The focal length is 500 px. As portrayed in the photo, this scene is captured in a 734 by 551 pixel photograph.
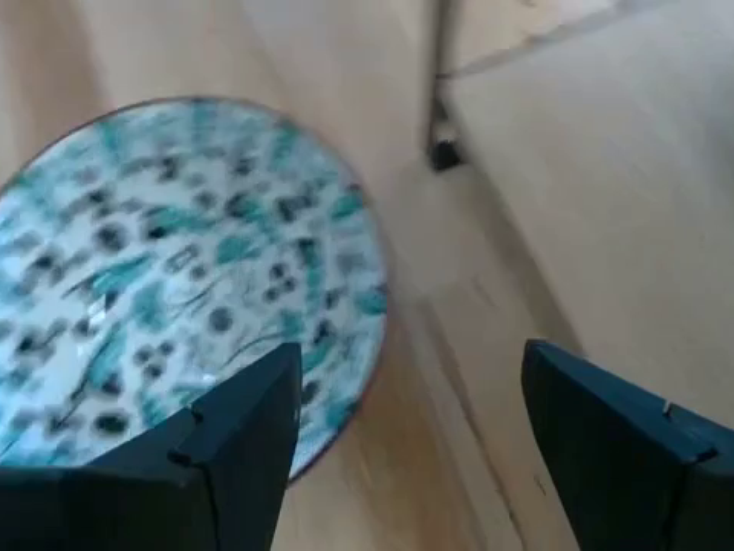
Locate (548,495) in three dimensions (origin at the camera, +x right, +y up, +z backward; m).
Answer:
(0.062, -0.075, -0.166)

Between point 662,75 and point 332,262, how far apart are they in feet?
0.409

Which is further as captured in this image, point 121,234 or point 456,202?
point 456,202

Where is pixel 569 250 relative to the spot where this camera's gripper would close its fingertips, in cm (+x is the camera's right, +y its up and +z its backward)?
(4.8, 2.6, -3.6)

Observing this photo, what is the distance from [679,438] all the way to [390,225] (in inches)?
5.69

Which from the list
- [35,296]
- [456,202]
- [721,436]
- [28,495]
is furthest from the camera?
[456,202]

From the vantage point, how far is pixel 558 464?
0.288 feet

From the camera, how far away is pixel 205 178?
17.1 cm

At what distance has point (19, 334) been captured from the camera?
0.486 ft

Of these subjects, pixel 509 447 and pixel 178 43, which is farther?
pixel 178 43

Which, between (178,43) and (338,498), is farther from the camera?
(178,43)

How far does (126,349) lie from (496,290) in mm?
135

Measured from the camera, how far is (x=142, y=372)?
171 millimetres

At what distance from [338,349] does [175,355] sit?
0.063 metres

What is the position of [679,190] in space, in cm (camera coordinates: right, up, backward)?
(9.5, 2.6, -14.9)

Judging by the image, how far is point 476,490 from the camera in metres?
0.168

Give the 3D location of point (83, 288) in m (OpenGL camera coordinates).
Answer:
(-0.096, -0.004, -0.168)

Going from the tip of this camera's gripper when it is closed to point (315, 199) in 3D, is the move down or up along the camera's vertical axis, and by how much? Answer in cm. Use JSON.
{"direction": "up", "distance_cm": 4.3}

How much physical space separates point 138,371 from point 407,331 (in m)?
0.096

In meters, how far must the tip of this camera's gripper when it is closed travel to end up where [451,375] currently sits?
0.075

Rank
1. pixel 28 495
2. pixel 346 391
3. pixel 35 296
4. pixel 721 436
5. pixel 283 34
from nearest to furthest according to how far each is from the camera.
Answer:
1. pixel 28 495
2. pixel 721 436
3. pixel 346 391
4. pixel 35 296
5. pixel 283 34

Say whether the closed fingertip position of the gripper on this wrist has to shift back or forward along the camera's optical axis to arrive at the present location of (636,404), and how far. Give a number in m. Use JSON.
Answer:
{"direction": "back", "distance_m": 0.036}

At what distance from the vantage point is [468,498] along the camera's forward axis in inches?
6.59

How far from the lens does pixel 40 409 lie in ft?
0.469

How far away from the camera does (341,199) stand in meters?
0.147

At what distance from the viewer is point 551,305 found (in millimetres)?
143

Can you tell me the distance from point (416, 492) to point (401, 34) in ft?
0.631
